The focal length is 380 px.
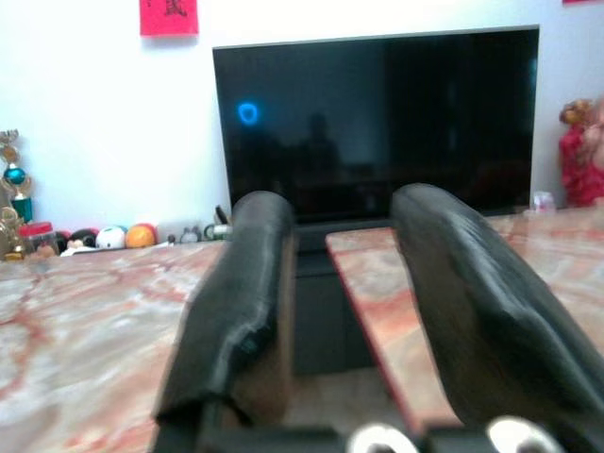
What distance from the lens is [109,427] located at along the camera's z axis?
1.067 ft

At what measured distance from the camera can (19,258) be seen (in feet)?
4.481

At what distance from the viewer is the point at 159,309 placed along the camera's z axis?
0.550 metres

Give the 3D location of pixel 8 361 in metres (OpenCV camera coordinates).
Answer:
(-0.348, 0.169, 0.448)

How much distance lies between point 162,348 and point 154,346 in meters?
0.014

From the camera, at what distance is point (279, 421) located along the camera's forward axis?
0.083 metres

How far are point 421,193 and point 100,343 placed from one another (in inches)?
19.50

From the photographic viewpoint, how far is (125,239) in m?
1.426

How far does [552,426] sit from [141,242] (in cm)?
147.9

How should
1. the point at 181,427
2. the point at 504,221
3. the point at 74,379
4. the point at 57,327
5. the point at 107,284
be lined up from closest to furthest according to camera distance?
the point at 181,427, the point at 74,379, the point at 57,327, the point at 107,284, the point at 504,221

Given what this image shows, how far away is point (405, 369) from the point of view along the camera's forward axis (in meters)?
0.383

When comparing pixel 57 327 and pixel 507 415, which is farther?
pixel 57 327

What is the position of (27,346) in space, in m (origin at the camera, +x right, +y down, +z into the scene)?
(-0.347, 0.161, 0.479)

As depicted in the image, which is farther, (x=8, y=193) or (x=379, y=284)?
(x=8, y=193)

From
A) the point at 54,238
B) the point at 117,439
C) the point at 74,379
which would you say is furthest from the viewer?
the point at 54,238

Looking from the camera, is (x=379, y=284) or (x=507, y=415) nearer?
(x=507, y=415)

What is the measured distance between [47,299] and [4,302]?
76 mm

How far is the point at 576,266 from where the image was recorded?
59.6 cm

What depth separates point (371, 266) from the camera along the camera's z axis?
0.673 metres

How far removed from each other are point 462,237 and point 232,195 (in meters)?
1.284

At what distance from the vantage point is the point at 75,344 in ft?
1.542

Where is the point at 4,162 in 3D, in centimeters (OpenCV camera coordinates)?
(-110.1, -21.0, 140.1)

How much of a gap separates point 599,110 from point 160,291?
1.537m
